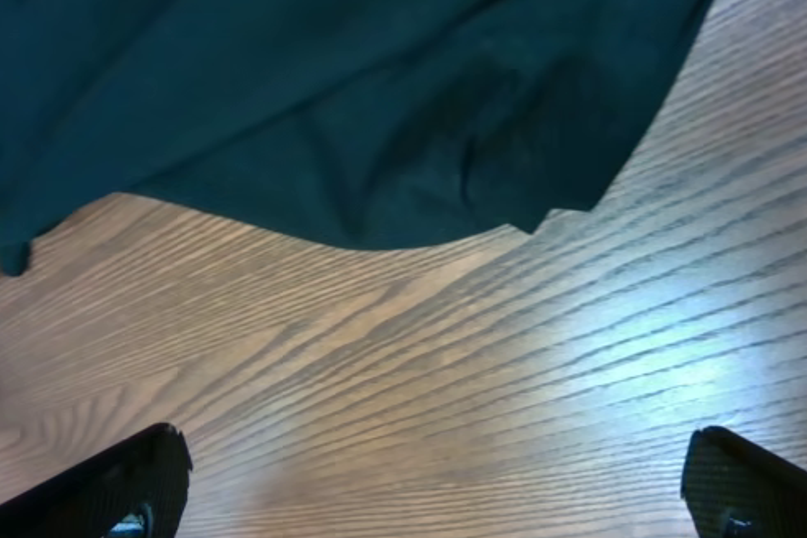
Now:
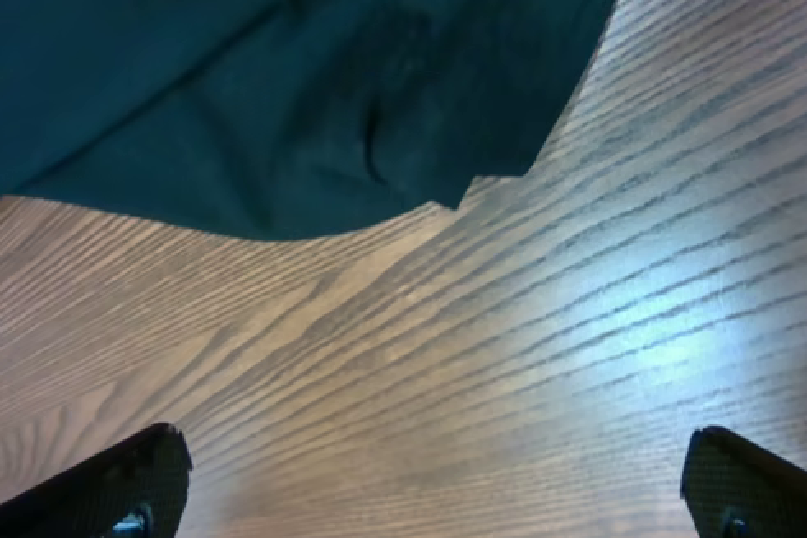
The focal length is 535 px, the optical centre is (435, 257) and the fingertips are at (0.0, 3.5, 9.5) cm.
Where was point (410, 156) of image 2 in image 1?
[499, 187]
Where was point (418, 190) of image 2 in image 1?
[501, 215]
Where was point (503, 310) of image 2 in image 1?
[554, 324]
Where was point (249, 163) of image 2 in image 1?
[345, 181]
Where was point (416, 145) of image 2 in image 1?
[506, 178]
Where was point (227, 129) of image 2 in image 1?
[329, 151]
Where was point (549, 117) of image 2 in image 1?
[616, 164]
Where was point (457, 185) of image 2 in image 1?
[536, 214]
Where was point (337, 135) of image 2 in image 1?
[438, 166]
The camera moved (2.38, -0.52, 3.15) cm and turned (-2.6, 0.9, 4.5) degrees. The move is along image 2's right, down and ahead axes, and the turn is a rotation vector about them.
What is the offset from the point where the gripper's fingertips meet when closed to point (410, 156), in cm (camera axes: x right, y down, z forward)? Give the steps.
Same point in image 1: (499, 187)
Lens distortion: small
Without the rotation = (499, 187) rotated by (2.6, -0.9, -4.5) degrees = (484, 158)
Shift in x = 484 - 410 = 74 px
Pixels from centre = 484 - 435 = 49 px
Depth = (focal length * move right - pixels from centre * move ahead) / shift = (535 * 2.38 - 49 * 3.15) / 74 = (1273.3 - 154.35) / 74 = 1118.95 / 74 = 15.1 cm
Right of the camera = (x - centre x) * depth / focal length = (410 - 435) * 15.1 / 535 = -0.7 cm
Down from the camera = (y - centre y) * depth / focal length = (156 - 257) * 15.1 / 535 = -2.9 cm
From the fingertips = (right, down, depth) - fingertips = (-0.7, -2.9, 15.1) - (0.0, 3.5, 9.5) = (-0.7, -6.4, 5.6) cm
Between the fingers? no
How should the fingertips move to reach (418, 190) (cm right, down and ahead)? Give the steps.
Same point in image 1: (501, 215)
Lens distortion: small
Without the rotation = (501, 215) rotated by (2.6, -0.9, -4.5) degrees = (488, 186)
Shift in x = 488 - 418 = 70 px
Pixels from centre = 488 - 435 = 53 px
Depth = (focal length * move right - pixels from centre * move ahead) / shift = (535 * 2.38 - 53 * 3.15) / 70 = (1273.3 - 166.95) / 70 = 1106.35 / 70 = 15.8 cm
Right of the camera = (x - centre x) * depth / focal length = (418 - 435) * 15.8 / 535 = -0.5 cm
Down from the camera = (y - centre y) * depth / focal length = (190 - 257) * 15.8 / 535 = -2.0 cm
From the fingertips = (right, down, depth) - fingertips = (-0.5, -2.0, 15.8) - (0.0, 3.5, 9.5) = (-0.5, -5.5, 6.3) cm
Between the fingers? no
